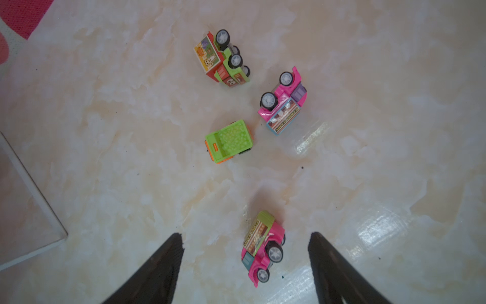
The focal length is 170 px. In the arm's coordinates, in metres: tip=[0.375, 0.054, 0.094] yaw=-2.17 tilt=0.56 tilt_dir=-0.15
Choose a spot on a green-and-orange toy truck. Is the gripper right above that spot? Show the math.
Green-and-orange toy truck: pixel (230, 141)
Going straight down, the gripper lands at: (264, 200)
Gap right in the image: about -0.026 m
Gap up in the image: about 0.055 m
Image right, in the arm's axes = (cos(yaw), sin(yaw)) = (cos(-2.17), sin(-2.17)) = (-0.564, -0.826)
Image up, in the arm's axes = (-sin(yaw), cos(yaw)) = (0.826, -0.564)
Move = gap right * image right + gap up * image up = -0.026 * (-0.564, -0.826) + 0.055 * (0.826, -0.564) = (0.060, -0.010) m
Goal = tip + move = (0.375, 0.054) + (0.060, -0.010) = (0.435, 0.044) m
Distance to move = sqrt(0.060^2 + (-0.010)^2) = 0.061 m
Lined up (within 0.02 m)? 0.061 >= 0.02, so no
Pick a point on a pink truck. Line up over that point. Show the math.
Pink truck: pixel (282, 101)
Going straight down, the gripper lands at: (264, 200)
Gap right in the image: about 0.019 m
Gap up in the image: about 0.086 m
Image right, in the arm's axes = (cos(yaw), sin(yaw)) = (cos(-2.17), sin(-2.17)) = (-0.564, -0.826)
Image up, in the arm's axes = (-sin(yaw), cos(yaw)) = (0.826, -0.564)
Move = gap right * image right + gap up * image up = 0.019 * (-0.564, -0.826) + 0.086 * (0.826, -0.564) = (0.060, -0.064) m
Goal = tip + move = (0.375, 0.054) + (0.060, -0.064) = (0.435, -0.010) m
Distance to move = sqrt(0.060^2 + (-0.064)^2) = 0.088 m
Lined up already (within 0.02 m)? 0.088 >= 0.02, so no
